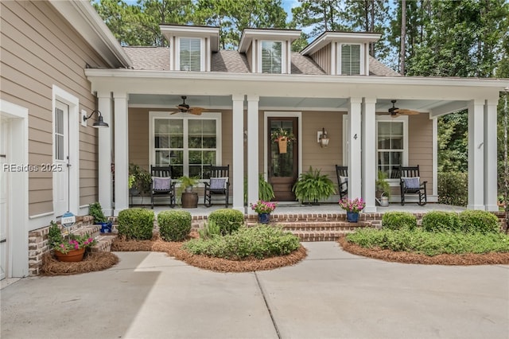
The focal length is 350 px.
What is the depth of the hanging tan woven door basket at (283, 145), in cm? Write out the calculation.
Endpoints: (282, 136), (282, 154)
Actual size ≈ 42.2 cm
Apparent size = 154 - 136 = 18 px
Depth = focal length · actual size / apparent size = 350 · 42.2 / 18 = 820.6 cm
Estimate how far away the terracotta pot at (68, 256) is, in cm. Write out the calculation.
Endpoints: (54, 255), (85, 252)
Actual size ≈ 36.7 cm
Apparent size = √((85 - 54)² + (255 - 252)²) = 31 px
Depth = focal length · actual size / apparent size = 350 · 36.7 / 31 = 414.4 cm
